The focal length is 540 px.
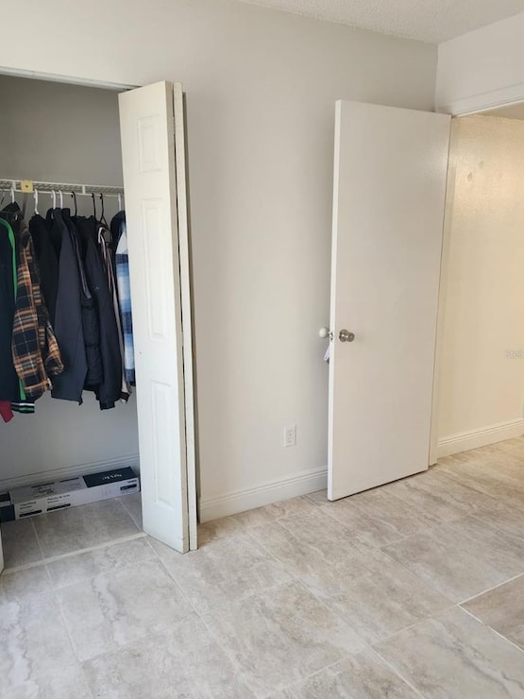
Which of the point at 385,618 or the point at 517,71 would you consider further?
the point at 517,71

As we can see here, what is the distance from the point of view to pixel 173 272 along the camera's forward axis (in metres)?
2.25

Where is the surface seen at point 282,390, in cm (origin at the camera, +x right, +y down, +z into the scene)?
(11, 22, 291)

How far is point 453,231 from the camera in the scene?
3.32 meters

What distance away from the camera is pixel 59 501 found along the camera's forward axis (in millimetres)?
2882

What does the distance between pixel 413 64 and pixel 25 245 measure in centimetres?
229

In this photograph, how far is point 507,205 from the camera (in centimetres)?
353

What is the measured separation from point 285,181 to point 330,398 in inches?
45.2

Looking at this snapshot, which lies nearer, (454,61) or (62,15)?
(62,15)

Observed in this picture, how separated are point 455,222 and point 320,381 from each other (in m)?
1.31

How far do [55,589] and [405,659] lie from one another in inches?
55.7

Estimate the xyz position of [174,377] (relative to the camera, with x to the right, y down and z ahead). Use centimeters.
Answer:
(-39, 12, 235)

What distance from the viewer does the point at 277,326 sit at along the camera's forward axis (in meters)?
2.83

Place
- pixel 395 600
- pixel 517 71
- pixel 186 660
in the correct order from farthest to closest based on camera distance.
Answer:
pixel 517 71
pixel 395 600
pixel 186 660

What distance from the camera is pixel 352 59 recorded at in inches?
110

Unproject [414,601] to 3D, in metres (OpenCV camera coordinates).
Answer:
(0.62, 1.02, 2.18)

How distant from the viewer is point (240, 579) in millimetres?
2311

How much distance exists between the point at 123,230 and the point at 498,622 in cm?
240

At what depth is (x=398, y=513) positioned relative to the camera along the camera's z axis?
288 centimetres

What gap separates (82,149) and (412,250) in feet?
6.20

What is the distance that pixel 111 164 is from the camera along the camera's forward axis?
9.78ft

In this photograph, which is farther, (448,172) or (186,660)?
(448,172)

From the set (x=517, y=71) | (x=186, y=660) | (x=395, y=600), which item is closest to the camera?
(x=186, y=660)
